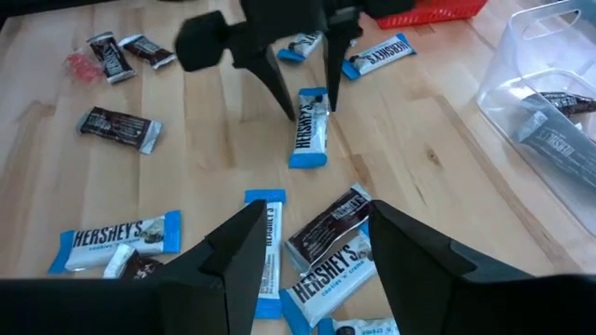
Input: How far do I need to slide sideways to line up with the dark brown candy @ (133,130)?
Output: left: 16.5 cm
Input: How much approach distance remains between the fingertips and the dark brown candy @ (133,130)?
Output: ~18.2 cm
